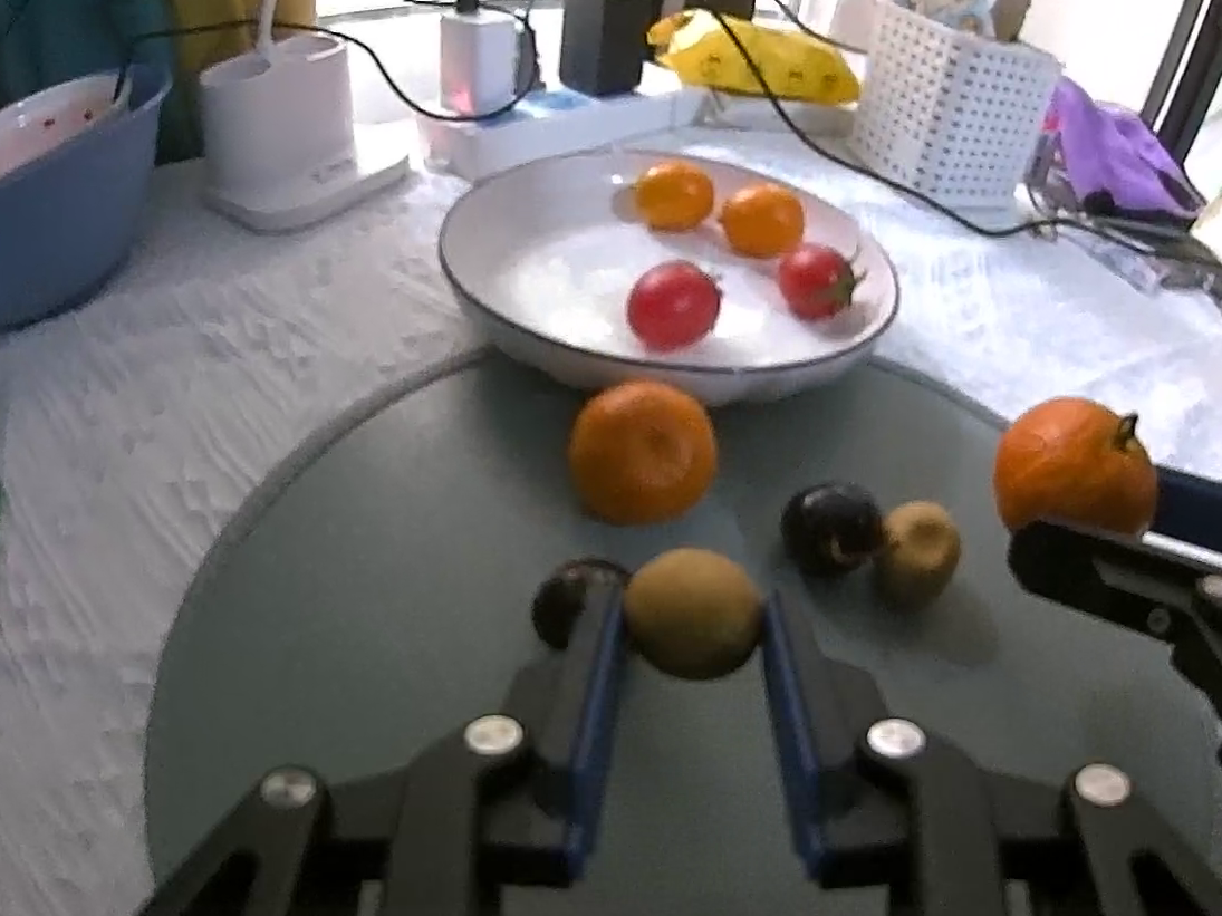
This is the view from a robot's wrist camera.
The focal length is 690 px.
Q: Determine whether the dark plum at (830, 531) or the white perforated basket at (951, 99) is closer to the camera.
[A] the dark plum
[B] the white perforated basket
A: [A]
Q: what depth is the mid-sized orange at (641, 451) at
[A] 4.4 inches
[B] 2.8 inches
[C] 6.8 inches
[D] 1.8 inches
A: [C]
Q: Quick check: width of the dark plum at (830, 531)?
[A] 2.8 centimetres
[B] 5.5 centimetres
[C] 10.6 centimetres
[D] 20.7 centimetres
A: [A]
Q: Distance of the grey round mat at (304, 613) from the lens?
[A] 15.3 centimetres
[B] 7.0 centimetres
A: [A]
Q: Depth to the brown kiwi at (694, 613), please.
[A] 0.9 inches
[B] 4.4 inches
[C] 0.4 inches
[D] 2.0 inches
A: [B]
